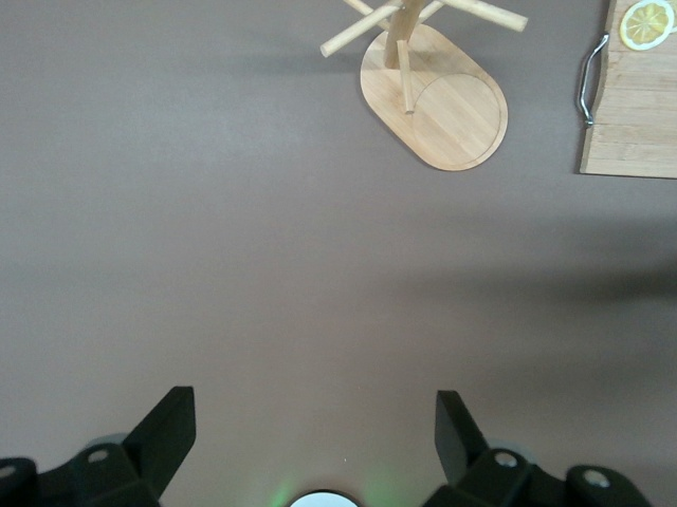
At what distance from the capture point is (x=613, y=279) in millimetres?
605

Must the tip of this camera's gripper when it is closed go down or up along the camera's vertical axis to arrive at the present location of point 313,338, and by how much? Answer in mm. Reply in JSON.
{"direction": "down", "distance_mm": 64}

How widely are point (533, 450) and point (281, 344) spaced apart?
0.451 m

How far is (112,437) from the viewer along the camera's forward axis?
2.279 feet

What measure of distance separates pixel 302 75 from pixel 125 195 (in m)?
0.312

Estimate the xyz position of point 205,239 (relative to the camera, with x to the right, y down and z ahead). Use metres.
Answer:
(-0.203, -0.028, 0.613)

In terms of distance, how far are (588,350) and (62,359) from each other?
840 millimetres

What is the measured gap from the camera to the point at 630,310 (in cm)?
61.5

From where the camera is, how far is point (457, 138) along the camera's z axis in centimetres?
56.2

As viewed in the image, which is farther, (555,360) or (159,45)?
(555,360)

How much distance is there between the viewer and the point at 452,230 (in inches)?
23.53

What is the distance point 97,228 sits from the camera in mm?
615

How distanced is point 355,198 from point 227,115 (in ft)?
0.700

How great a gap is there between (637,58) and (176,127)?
0.622 metres

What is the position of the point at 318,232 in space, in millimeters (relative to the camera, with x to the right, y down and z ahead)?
(-34, -37, 605)

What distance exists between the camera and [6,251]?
0.627 metres

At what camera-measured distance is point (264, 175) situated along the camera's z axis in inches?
23.21

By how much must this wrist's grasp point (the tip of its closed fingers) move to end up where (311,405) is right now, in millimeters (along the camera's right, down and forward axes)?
(-39, 178, 504)

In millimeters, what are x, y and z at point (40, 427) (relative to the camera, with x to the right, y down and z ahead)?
(-514, 290, 695)

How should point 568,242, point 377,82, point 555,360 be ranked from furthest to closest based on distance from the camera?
point 555,360, point 568,242, point 377,82

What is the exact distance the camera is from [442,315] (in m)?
0.626

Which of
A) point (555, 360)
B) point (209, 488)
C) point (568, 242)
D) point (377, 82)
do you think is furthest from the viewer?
point (209, 488)

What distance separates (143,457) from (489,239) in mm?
561

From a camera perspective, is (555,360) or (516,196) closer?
(516,196)

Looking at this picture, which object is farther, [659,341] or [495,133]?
[659,341]

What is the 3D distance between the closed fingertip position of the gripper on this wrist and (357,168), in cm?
46.1

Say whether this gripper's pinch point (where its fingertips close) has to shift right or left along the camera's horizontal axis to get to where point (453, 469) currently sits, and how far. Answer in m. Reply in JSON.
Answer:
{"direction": "right", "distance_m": 0.045}
